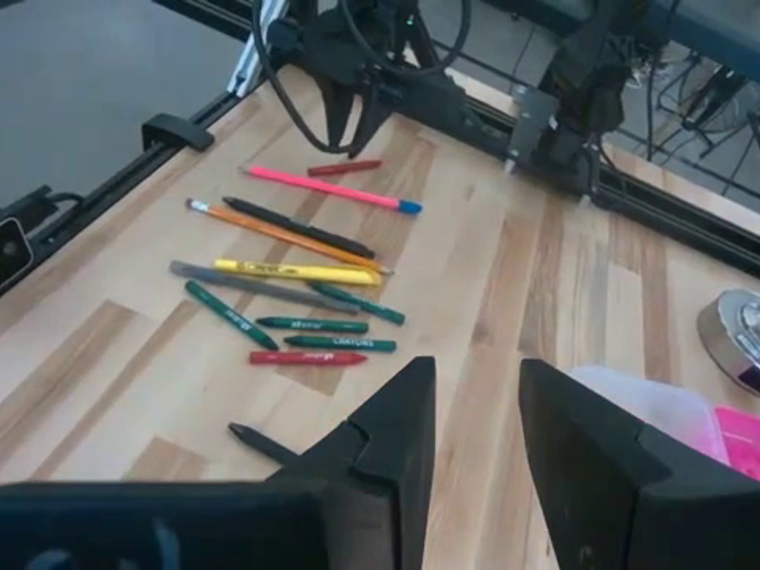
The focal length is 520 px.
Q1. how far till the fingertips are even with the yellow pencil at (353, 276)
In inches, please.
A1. I'd say 12.7 in.

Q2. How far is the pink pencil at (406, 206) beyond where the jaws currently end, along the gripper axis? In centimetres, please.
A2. I'd say 43.1 cm.

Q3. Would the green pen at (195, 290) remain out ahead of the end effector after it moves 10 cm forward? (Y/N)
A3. Y

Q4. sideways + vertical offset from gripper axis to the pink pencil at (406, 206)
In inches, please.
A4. It's 1.5 in to the left and 2.1 in down.

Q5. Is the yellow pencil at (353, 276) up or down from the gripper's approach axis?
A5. Move down.

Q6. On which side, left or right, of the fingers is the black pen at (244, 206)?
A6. Confirmed: left.

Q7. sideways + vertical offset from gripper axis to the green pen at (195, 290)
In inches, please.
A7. To center the green pen at (195, 290) on the tool axis, the gripper moves 7.5 in to the left and 3.3 in down.

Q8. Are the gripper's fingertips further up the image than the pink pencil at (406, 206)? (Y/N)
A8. N.

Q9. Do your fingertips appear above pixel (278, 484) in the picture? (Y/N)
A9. Y.

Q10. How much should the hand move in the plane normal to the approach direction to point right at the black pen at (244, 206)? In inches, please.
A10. Aligning the claw with the black pen at (244, 206) in the end effector's frame takes 7.0 in to the left and 1.5 in down.

